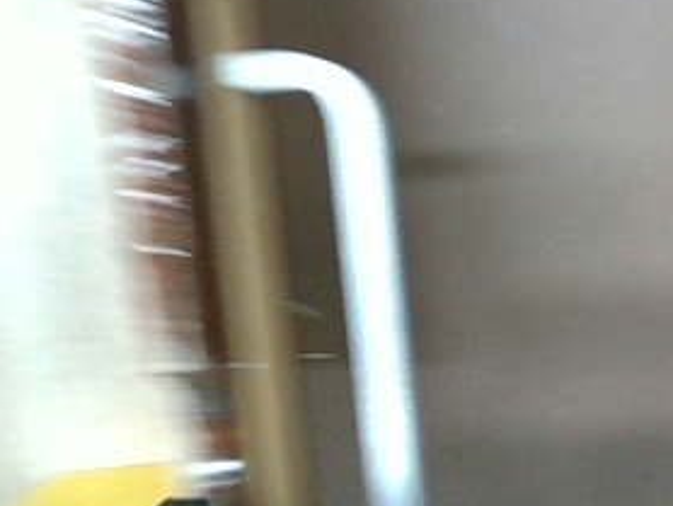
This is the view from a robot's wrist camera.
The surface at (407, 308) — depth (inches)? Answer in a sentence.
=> The surface at (407, 308) sits 13.7 inches from the camera.
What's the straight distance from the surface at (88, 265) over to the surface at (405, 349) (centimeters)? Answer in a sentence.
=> In the real scene, the surface at (88, 265) and the surface at (405, 349) are separated by 11.4 centimeters, point to point.
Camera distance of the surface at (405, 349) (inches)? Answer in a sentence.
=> Measured from the camera, the surface at (405, 349) is 13.8 inches away.
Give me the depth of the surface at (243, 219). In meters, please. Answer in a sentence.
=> The depth of the surface at (243, 219) is 0.204 meters.
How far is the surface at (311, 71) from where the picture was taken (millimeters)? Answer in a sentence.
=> The surface at (311, 71) sits 207 millimeters from the camera.
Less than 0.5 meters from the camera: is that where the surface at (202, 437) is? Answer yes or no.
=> yes
